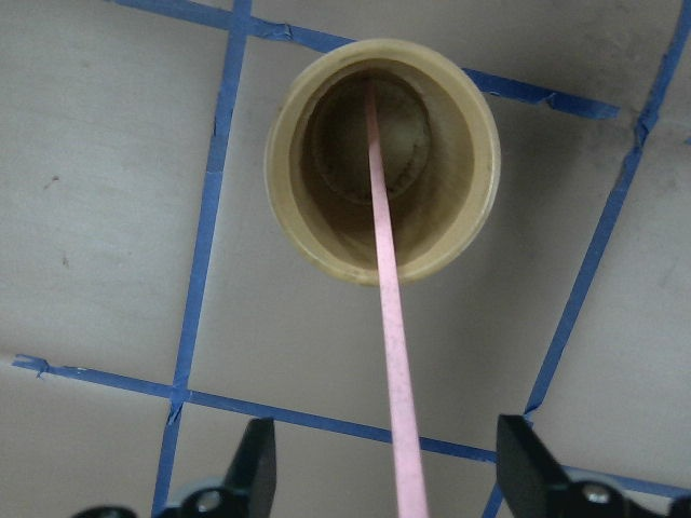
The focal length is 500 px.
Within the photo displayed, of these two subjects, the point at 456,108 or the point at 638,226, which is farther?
the point at 638,226

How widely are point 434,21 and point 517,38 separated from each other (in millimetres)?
47

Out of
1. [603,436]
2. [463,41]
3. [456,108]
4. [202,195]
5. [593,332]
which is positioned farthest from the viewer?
[603,436]

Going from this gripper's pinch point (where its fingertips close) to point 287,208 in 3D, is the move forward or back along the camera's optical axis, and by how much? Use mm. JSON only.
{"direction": "forward", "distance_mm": 21}

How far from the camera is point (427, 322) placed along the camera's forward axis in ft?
1.056

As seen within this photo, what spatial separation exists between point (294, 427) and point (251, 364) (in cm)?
5.6

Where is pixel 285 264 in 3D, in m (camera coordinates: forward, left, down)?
(0.312, 0.042, 0.006)

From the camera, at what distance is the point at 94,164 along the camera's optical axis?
295mm

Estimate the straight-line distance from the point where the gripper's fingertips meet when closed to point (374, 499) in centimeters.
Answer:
23.5

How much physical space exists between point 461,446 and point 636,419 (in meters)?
0.121

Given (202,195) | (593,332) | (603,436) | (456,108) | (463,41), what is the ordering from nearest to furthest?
(456,108), (463,41), (202,195), (593,332), (603,436)

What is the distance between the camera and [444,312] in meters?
0.320

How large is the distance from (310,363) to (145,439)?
13.3cm

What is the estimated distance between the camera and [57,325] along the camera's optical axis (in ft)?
1.070

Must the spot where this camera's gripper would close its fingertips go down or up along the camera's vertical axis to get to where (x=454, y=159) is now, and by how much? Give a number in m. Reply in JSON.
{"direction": "up", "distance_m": 0.102}

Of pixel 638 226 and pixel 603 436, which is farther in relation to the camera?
pixel 603 436

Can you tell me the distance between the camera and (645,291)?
314mm

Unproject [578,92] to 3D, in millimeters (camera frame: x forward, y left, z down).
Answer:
(281, -127, -92)

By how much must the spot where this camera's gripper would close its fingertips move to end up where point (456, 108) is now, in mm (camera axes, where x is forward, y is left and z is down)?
(20, -27, -113)

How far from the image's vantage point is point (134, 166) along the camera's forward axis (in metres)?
0.296

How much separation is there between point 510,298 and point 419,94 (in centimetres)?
14.3

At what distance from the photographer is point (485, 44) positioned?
0.274 meters

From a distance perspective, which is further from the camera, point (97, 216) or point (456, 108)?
point (97, 216)

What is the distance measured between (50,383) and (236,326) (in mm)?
138

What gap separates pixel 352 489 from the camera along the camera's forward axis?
36.1 cm

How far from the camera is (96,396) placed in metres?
0.341

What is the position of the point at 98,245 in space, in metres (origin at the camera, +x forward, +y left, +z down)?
(0.310, 0.157, -0.006)
